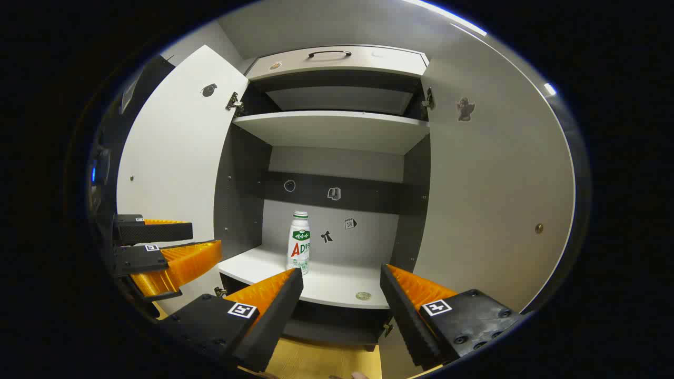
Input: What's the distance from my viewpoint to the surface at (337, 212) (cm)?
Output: 54.8 cm
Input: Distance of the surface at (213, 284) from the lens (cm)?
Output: 28.2 cm
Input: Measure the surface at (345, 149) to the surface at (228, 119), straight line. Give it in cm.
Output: 38.4 cm
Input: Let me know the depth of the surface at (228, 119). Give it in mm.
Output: 317 mm
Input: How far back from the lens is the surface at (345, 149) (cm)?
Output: 55.1 cm
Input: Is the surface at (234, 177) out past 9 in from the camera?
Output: yes
